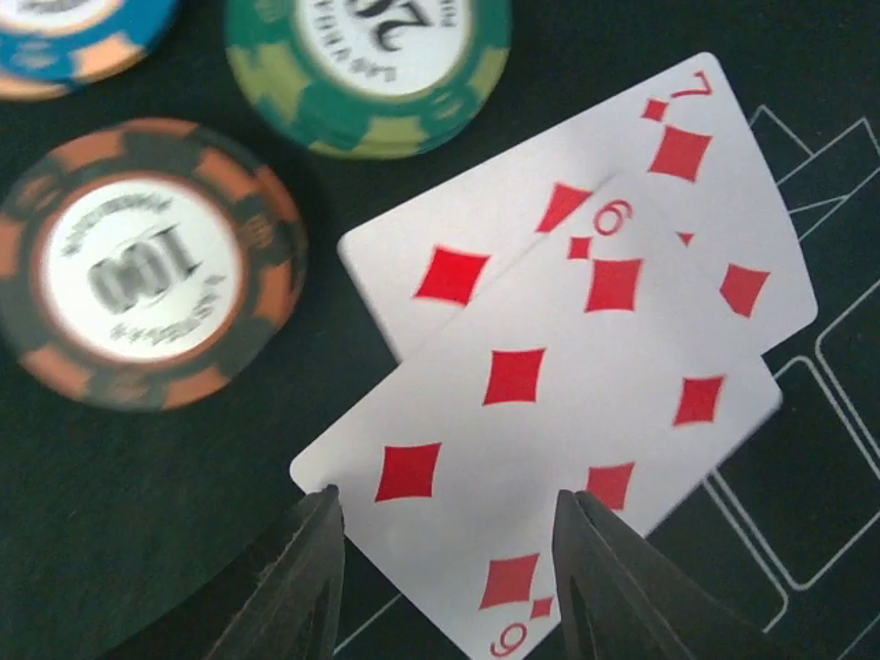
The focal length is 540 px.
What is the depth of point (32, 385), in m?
0.09
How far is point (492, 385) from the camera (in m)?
0.10
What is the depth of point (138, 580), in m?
0.09
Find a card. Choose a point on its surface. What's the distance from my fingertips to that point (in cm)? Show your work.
Where the fingertips would meet: pixel (450, 519), depth ≈ 9.6 cm
Card: pixel (587, 374), depth ≈ 10.4 cm
Forward = object depth − fingertip depth = 10.4 − 9.6 = 0.8 cm
Right of the fingertips ≈ 2.7 cm
Down from the fingertips ≈ -2.5 cm
Straight-line distance = √(forward² + right² + down²) = √(0.8² + 2.7² + (-2.5)²) = 3.8 cm
